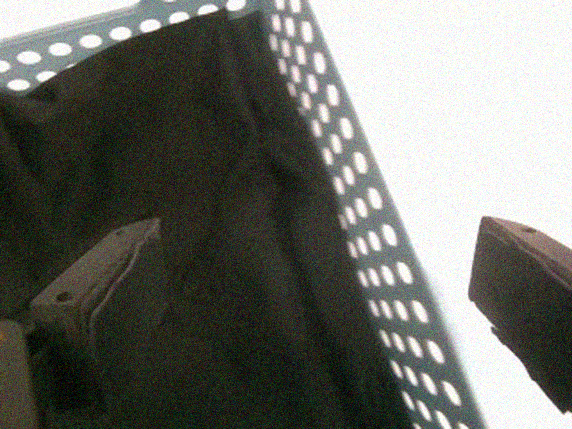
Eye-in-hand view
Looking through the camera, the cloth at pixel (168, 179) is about 19.2cm away.
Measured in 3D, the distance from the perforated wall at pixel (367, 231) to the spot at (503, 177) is 12.0cm.
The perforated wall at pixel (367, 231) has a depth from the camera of 16.8cm.
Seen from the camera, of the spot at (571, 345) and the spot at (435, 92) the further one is the spot at (435, 92).
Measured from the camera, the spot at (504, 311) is 8.5cm away.
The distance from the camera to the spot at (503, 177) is 23.4cm.
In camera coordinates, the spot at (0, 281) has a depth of 17.1cm.
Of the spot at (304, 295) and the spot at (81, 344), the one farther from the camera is the spot at (304, 295).
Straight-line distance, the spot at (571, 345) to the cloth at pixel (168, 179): 16.9cm.
